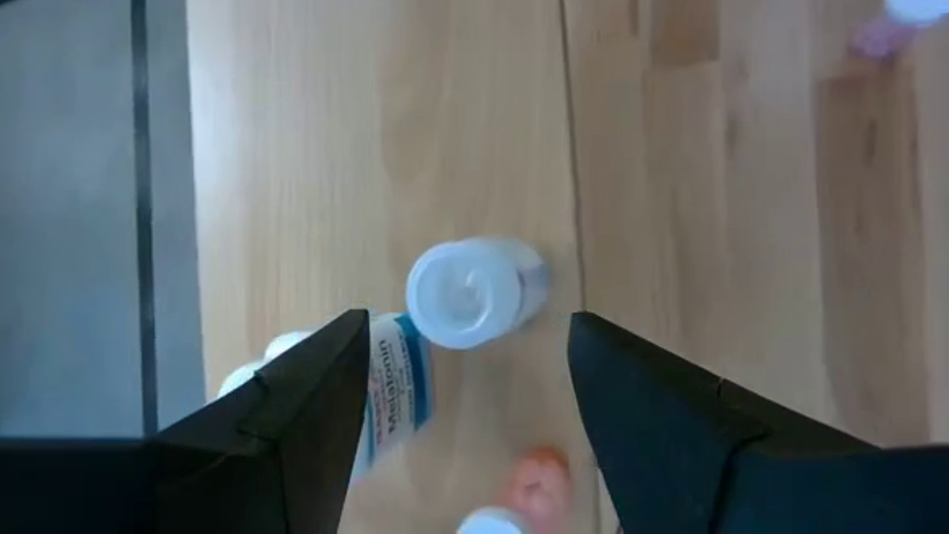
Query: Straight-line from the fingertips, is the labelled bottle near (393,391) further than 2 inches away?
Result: yes
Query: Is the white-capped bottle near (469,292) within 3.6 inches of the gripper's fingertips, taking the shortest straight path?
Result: yes
